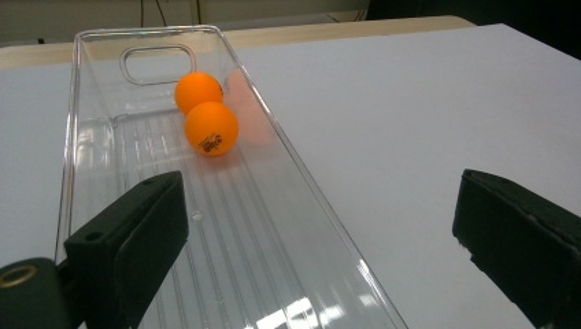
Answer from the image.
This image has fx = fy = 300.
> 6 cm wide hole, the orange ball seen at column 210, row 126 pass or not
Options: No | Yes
Yes
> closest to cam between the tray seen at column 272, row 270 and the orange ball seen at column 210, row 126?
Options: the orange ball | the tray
the tray
